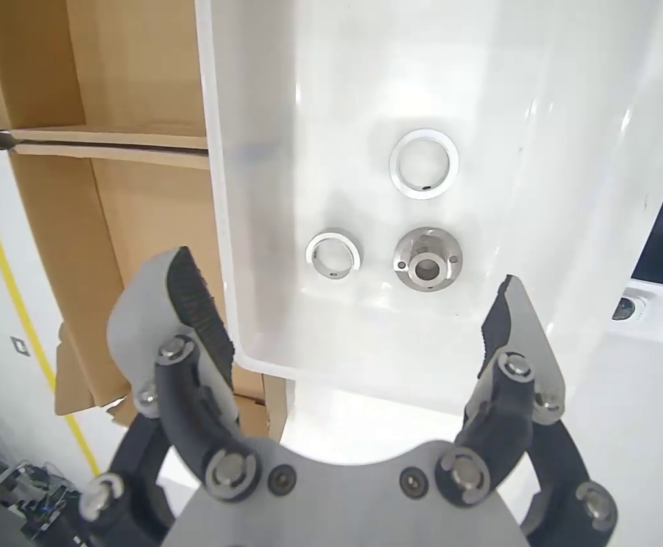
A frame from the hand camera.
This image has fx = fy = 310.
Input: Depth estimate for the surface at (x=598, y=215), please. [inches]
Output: 8.3 inches.
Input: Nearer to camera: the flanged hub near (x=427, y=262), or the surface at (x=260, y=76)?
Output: The surface at (x=260, y=76).
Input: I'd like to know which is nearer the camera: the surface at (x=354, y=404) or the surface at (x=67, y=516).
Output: The surface at (x=354, y=404).
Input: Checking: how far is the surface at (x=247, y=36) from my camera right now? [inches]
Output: 6.6 inches.
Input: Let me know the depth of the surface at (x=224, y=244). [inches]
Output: 7.5 inches.
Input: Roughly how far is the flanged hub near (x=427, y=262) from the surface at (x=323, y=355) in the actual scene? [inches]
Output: 5.1 inches.
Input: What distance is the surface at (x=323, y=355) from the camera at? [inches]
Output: 11.5 inches.
